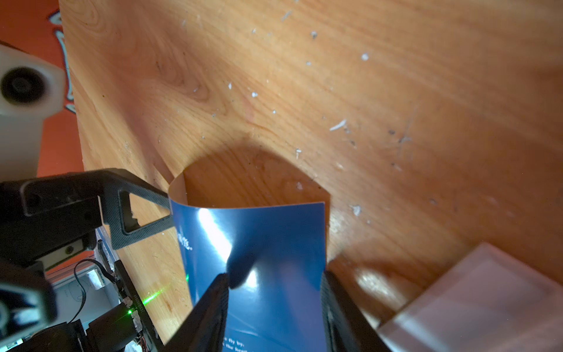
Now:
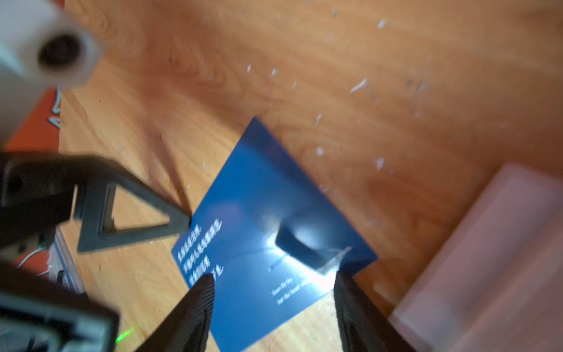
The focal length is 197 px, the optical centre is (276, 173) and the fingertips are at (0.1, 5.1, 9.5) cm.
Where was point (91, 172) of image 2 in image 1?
[104, 183]
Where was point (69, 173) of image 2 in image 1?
[84, 186]
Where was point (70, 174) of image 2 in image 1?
[84, 187]
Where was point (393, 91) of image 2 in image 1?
[373, 138]
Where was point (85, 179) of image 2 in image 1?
[101, 190]
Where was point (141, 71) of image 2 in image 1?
[132, 71]
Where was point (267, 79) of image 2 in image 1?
[248, 101]
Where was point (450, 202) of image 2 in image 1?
[423, 264]
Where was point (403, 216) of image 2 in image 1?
[377, 265]
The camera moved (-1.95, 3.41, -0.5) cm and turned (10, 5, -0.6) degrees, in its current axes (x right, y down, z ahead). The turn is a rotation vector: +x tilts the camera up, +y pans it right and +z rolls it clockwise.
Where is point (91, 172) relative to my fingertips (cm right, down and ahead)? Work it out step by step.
Same point in image 1: (104, 183)
Lens distortion: small
Without the rotation = (104, 183) rotated by (-10, -5, 0.6) degrees = (66, 219)
Shift in y = 219 - 172 = 47 px
Pixels from centre = 219 - 173 = 46 px
Depth = (focal length * move down - pixels from centre * move ahead) / shift = (197 * 3.41 - 46 * (-0.5)) / 47 = (671.77 - (-23)) / 47 = 694.77 / 47 = 14.8 cm
Right of the camera = (x - centre x) * depth / focal length = (91 - 276) * 14.8 / 197 = -13.9 cm
Down from the camera = (y - centre y) * depth / focal length = (172 - 173) * 14.8 / 197 = -0.1 cm
From the fingertips = (right, down, depth) - fingertips = (-13.9, -0.1, 14.8) - (0.1, 5.1, 9.5) = (-14.0, -5.2, 5.3) cm
Between the fingers? no
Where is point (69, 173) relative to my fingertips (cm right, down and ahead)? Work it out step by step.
Same point in image 1: (84, 186)
Lens distortion: small
Without the rotation = (84, 186) rotated by (-10, -5, 0.6) degrees = (41, 222)
Shift in y = 222 - 173 = 49 px
Pixels from centre = 222 - 173 = 49 px
Depth = (focal length * move down - pixels from centre * move ahead) / shift = (197 * 3.41 - 49 * (-0.5)) / 49 = (671.77 - (-24.5)) / 49 = 696.27 / 49 = 14.2 cm
Right of the camera = (x - centre x) * depth / focal length = (69 - 276) * 14.2 / 197 = -14.9 cm
Down from the camera = (y - centre y) * depth / focal length = (173 - 173) * 14.2 / 197 = 0.0 cm
From the fingertips = (right, down, depth) - fingertips = (-14.9, 0.0, 14.2) - (0.1, 5.1, 9.5) = (-15.0, -5.1, 4.7) cm
Between the fingers? no
